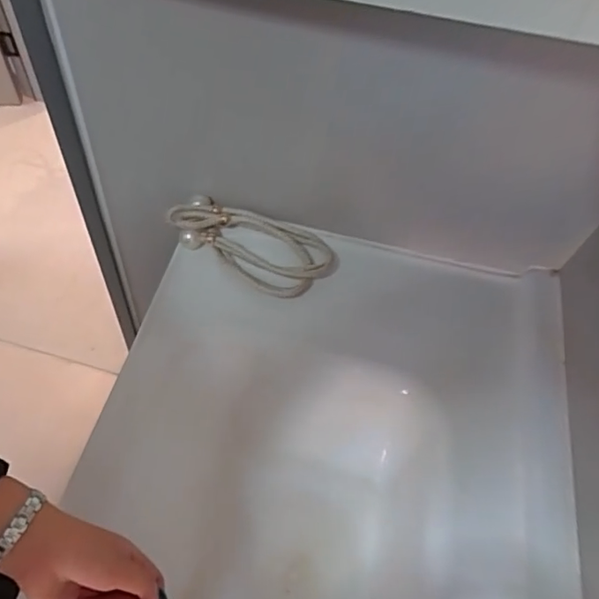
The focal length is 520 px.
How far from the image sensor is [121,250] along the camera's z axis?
0.86m

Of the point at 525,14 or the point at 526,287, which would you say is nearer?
the point at 525,14

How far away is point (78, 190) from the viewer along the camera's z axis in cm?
78.2

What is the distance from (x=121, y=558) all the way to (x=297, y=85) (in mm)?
487

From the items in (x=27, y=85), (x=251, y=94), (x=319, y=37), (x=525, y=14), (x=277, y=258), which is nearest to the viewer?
(x=525, y=14)

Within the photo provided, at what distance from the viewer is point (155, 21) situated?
0.53 m

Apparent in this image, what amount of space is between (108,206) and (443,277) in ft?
1.67

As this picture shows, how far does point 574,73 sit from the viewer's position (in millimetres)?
503

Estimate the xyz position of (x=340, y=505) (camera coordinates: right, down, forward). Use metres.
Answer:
(0.046, 0.255, 0.670)

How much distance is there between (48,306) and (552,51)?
1.43 m

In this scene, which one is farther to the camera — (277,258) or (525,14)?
(277,258)

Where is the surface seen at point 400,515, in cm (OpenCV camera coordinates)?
(11.2, 24.7, 63.2)

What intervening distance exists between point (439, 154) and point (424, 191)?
0.06 m

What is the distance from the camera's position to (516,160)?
24.18 inches

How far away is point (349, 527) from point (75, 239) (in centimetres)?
124.1

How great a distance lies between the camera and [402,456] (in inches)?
25.94

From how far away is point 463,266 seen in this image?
74.0cm

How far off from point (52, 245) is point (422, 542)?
1357 mm

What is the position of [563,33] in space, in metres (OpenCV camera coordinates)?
(0.193, -0.199, 0.416)

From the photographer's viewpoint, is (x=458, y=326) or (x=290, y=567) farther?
(x=458, y=326)

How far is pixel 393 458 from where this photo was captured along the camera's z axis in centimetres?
66.2

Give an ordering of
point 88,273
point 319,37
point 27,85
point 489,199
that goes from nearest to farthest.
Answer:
1. point 319,37
2. point 489,199
3. point 88,273
4. point 27,85

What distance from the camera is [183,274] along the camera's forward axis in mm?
726
